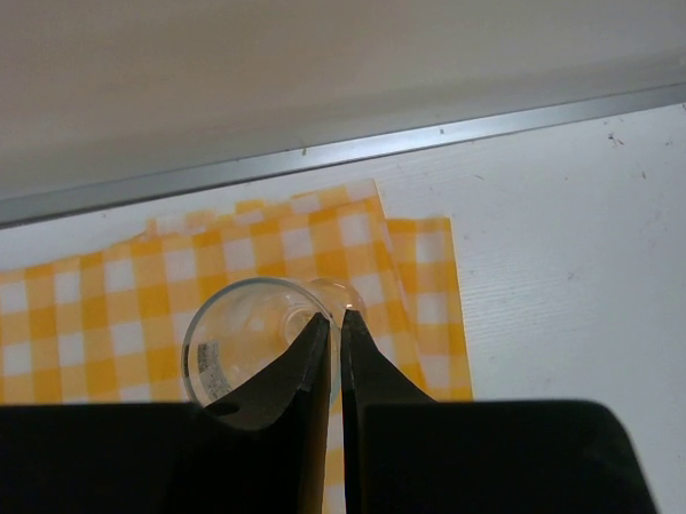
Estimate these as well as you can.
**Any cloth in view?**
Yep

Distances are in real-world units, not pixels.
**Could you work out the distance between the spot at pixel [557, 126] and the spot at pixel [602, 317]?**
~178 mm

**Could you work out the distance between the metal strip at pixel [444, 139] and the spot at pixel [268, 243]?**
~187 mm

